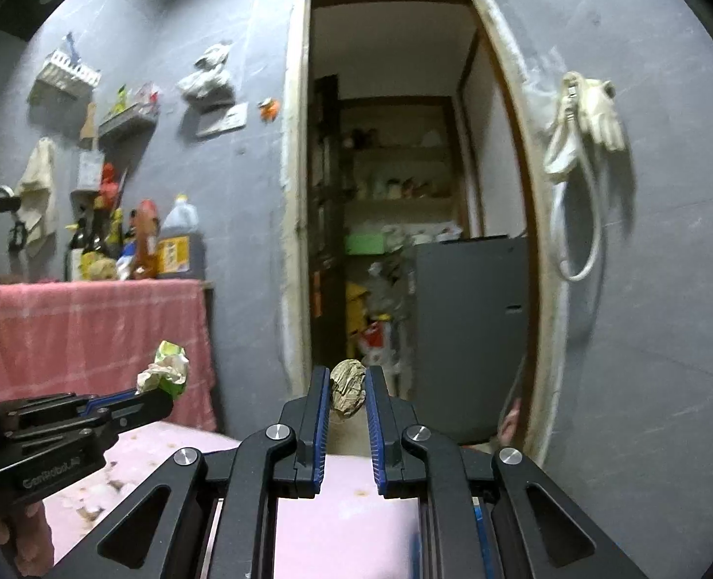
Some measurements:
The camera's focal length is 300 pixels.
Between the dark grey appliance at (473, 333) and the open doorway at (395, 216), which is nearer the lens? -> the dark grey appliance
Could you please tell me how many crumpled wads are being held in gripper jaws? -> Two
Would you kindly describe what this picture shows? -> Two grippers hold crumpled wads above a pale pink surface in a grey-walled room, with bottles on a cloth-covered table to the left and a doorway leading to a cluttered storage area behind.
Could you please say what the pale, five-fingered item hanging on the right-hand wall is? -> A glove
